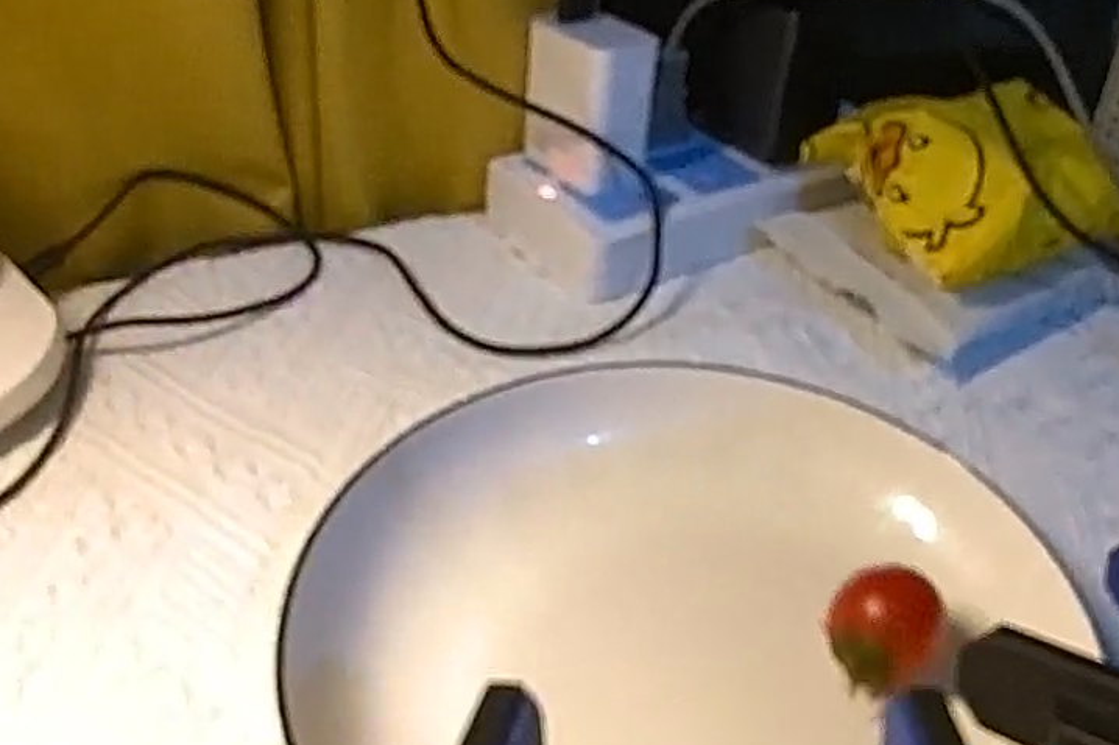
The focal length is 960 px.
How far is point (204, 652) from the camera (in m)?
0.199
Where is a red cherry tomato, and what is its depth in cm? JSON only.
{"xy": [887, 613], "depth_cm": 20.0}
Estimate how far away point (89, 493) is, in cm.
22.5
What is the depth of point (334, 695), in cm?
17.6
